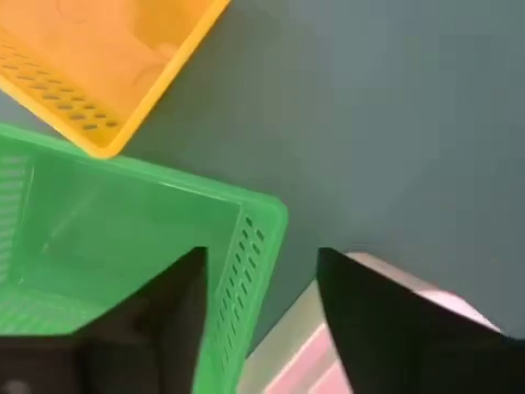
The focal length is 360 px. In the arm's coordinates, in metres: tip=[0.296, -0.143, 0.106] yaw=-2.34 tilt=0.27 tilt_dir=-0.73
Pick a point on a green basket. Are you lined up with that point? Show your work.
Green basket: pixel (86, 257)
Where the gripper would land: (253, 223)
Error right in the picture: about -0.103 m
Error up in the picture: about -0.024 m
Picture right, in the arm's axes = (cos(yaw), sin(yaw)) = (cos(-2.34), sin(-2.34)) = (-0.696, -0.718)
Picture up, in the arm's axes = (-sin(yaw), cos(yaw)) = (0.718, -0.696)
Move = error right * picture right + error up * picture up = -0.103 * (-0.696, -0.718) + (-0.024) * (0.718, -0.696) = (0.054, 0.091) m
Goal = tip + move = (0.296, -0.143) + (0.054, 0.091) = (0.350, -0.052) m
Length of the move = sqrt(0.054^2 + 0.091^2) = 0.106 m
Lined up (within 0.02 m)? 0.106 >= 0.02, so no
